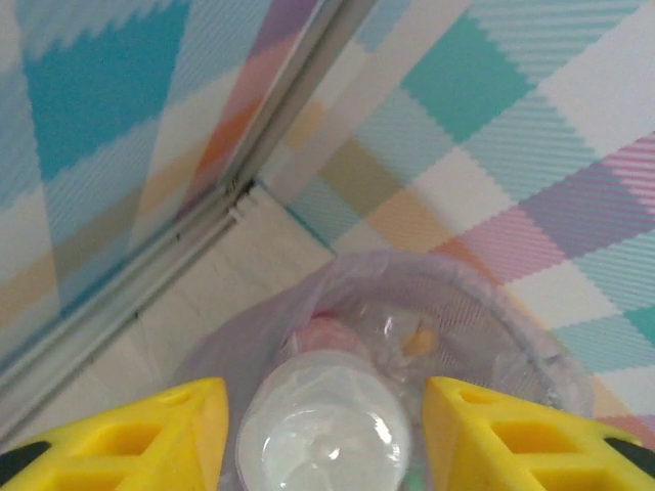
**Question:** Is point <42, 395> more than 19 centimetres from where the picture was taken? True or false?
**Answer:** True.

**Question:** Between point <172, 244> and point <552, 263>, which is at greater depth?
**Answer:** Point <172, 244>.

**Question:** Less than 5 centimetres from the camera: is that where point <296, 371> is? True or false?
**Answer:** False.

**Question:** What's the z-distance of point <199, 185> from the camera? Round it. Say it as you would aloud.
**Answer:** Fifty centimetres.

